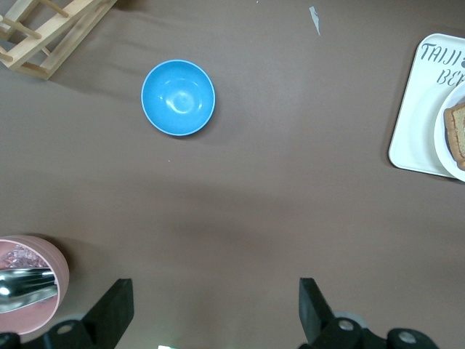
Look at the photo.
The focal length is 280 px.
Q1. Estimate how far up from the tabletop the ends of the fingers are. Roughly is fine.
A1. ~0.42 metres.

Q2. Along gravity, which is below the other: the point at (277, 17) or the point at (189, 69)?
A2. The point at (277, 17).

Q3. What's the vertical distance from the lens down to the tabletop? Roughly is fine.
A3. ~0.58 metres.

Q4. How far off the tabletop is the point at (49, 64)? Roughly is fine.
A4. ~0.02 metres.

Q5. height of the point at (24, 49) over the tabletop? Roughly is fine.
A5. ~0.09 metres.

